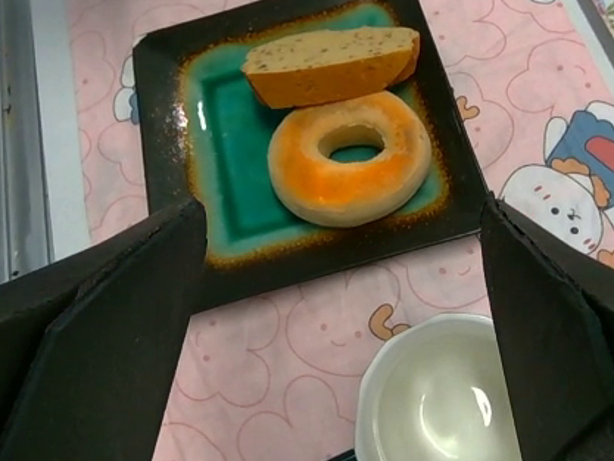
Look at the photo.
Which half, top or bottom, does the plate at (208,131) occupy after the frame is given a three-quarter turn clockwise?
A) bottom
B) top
A
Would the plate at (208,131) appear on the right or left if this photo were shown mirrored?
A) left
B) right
B
